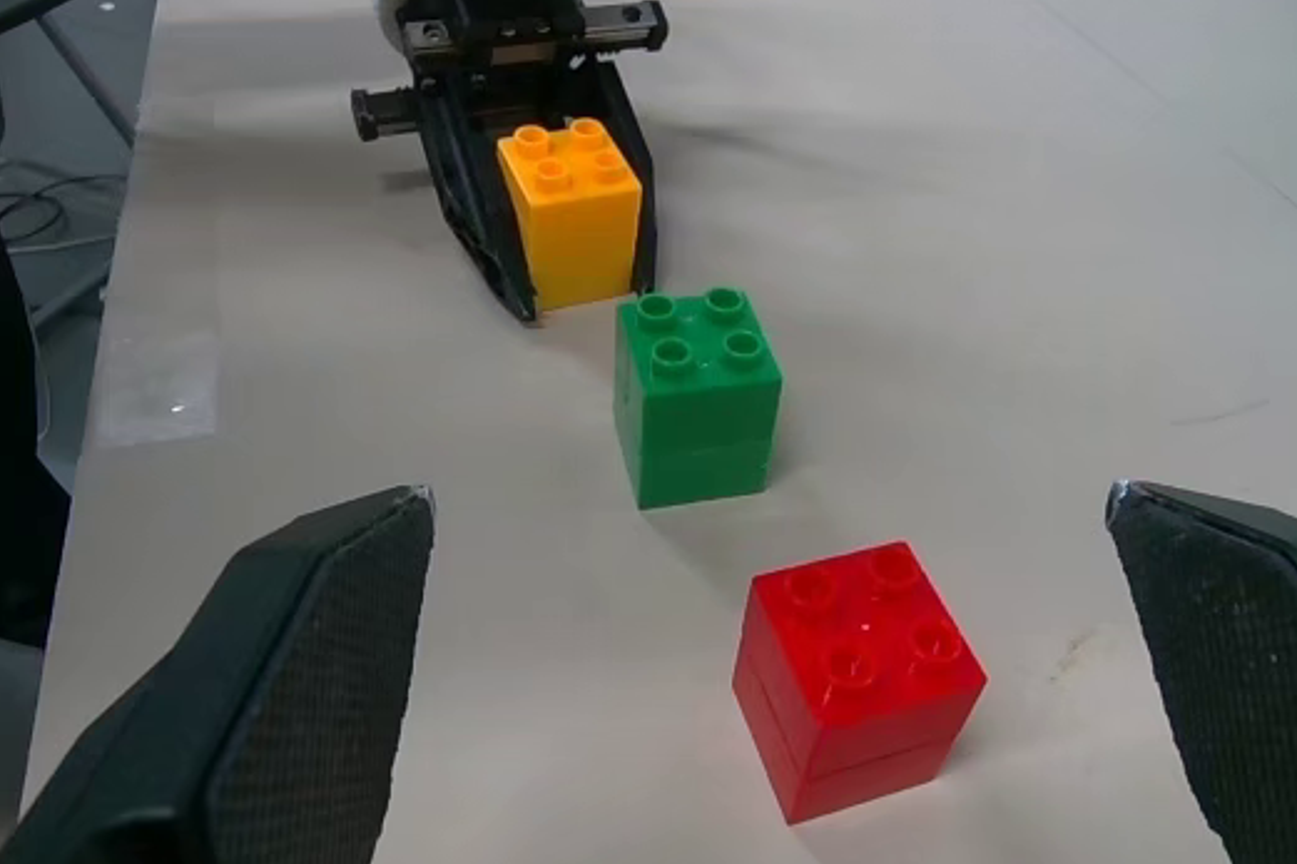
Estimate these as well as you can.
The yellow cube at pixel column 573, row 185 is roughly 3.2 cm across.
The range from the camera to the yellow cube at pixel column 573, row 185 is 25.2 cm.
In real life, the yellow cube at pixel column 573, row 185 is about 4.6 cm long.
